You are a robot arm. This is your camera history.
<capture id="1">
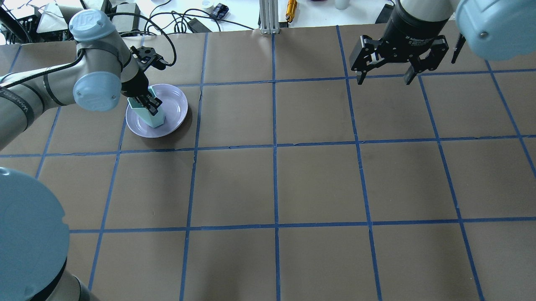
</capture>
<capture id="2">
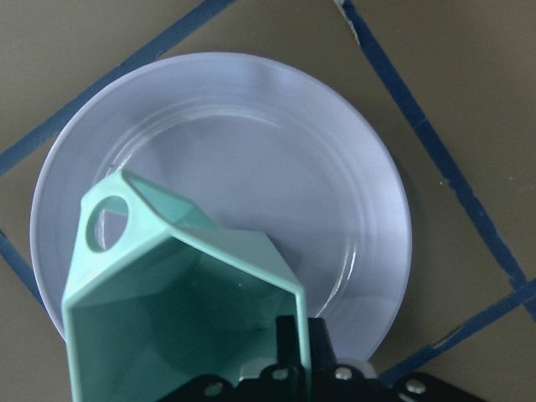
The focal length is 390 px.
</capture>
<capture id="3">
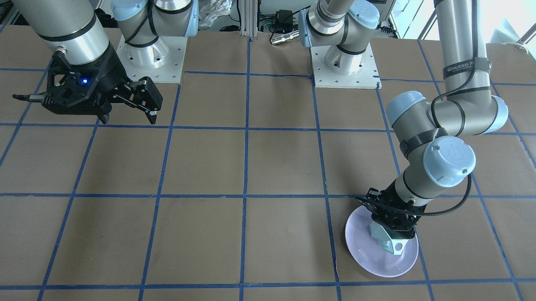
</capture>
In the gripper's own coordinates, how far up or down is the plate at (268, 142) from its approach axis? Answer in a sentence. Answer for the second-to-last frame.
On the wrist cam picture, the plate at (268, 142) is away from where the fingers aim, vertically, by 8.5 cm up.
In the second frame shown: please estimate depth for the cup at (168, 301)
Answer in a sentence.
The camera sees the cup at (168, 301) at a depth of 21.6 cm.
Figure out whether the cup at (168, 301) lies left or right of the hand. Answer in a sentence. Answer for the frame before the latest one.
Horizontally, the cup at (168, 301) is offset from the gripper to the left.
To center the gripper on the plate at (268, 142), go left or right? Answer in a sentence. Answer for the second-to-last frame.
Measured against the claw, the plate at (268, 142) lies left.
